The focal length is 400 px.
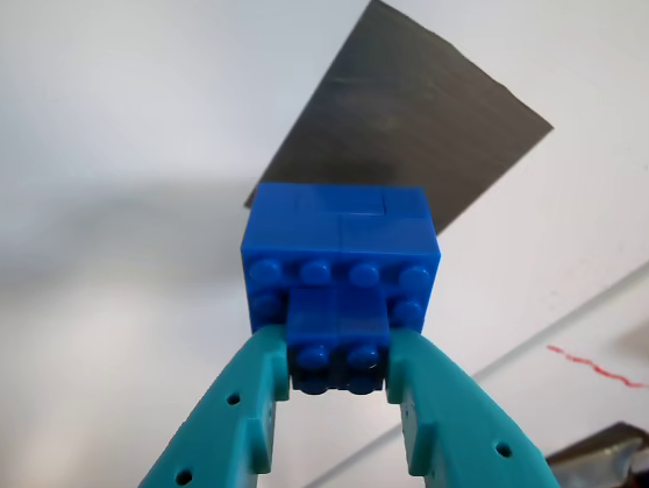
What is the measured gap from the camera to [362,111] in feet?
0.257

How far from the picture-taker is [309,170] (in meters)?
0.087

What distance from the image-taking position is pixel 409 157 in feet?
0.283

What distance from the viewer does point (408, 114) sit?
0.079m

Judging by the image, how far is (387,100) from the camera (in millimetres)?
77

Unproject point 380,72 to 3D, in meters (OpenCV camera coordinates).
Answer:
(0.010, -0.031, 0.074)

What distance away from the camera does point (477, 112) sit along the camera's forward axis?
84 mm

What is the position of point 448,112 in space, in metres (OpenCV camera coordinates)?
(0.025, -0.026, 0.081)

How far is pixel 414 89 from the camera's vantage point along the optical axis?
0.251 ft

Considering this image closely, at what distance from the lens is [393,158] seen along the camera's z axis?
8.6cm

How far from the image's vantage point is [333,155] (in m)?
0.085
